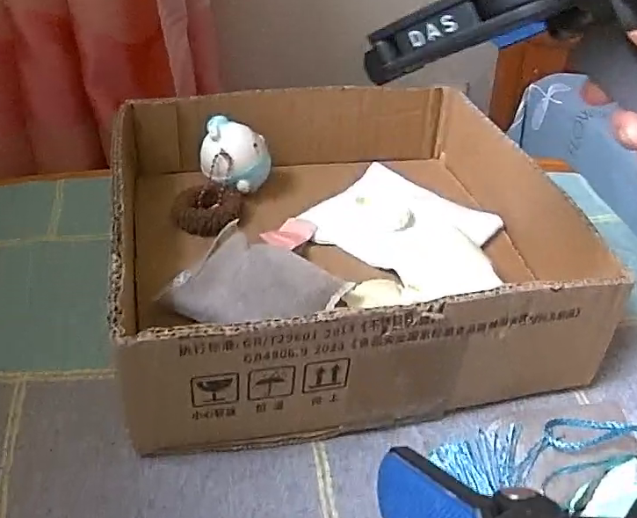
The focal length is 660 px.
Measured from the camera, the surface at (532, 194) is 395 millimeters away.
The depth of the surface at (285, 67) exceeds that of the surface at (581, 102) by 154 millimeters.
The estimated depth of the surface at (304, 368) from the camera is 273 millimeters.
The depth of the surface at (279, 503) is 275 millimeters.
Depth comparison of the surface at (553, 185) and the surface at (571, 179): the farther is the surface at (571, 179).
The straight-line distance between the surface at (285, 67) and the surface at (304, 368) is 992 millimeters.
